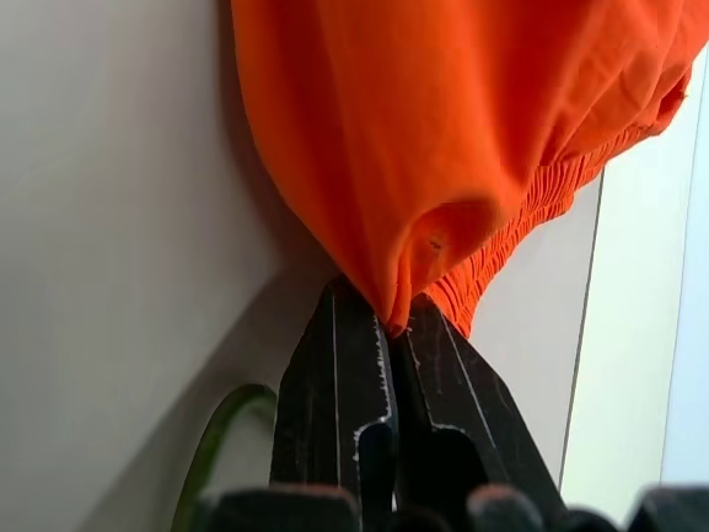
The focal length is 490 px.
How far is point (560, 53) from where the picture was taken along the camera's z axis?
0.078m

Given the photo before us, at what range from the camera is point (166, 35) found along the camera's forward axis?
0.248ft

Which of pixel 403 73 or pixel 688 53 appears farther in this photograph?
pixel 688 53

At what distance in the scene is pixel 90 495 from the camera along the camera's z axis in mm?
73

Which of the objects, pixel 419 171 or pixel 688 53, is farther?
pixel 688 53

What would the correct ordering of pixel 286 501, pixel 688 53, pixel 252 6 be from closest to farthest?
pixel 286 501 < pixel 252 6 < pixel 688 53

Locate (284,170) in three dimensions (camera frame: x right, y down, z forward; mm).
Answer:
(-11, -15, 74)

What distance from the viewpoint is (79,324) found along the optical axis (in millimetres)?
70

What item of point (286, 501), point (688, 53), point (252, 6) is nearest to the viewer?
point (286, 501)

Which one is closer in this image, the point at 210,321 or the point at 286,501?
the point at 286,501

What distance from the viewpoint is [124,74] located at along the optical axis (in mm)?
72

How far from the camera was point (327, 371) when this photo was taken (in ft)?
0.209

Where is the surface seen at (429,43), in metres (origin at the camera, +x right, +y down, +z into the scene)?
(0.010, -0.030, 0.065)

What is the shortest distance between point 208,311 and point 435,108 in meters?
0.051

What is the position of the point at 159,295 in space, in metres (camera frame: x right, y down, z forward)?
(-0.032, 0.005, 0.079)

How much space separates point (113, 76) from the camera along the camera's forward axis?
71mm

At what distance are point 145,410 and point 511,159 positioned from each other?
0.072 metres

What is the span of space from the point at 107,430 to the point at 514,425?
2.39 inches

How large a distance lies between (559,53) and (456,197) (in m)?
0.032

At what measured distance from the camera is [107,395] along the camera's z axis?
0.074m

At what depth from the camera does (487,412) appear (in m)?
0.063
